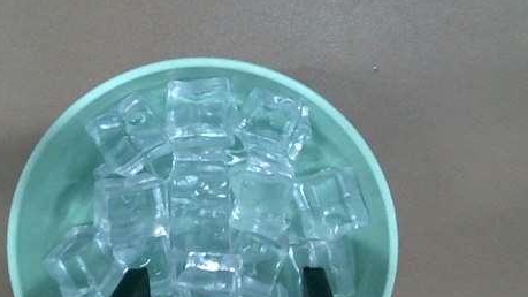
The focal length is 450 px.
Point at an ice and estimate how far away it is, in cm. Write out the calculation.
Position in the image: (82, 264)
Opposite edges: (57, 282), (110, 252)
Span in pixels = √((110 - 57)² + (282 - 252)²) = 61 px
Actual span ≈ 2.2 cm
Depth = focal length · actual span / span in pixels = 450 · 2.2 / 61 = 16.2 cm
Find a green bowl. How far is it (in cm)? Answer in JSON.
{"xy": [53, 197], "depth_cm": 16.2}
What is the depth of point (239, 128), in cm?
17.1
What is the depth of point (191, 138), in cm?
17.1
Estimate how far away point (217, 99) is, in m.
0.167
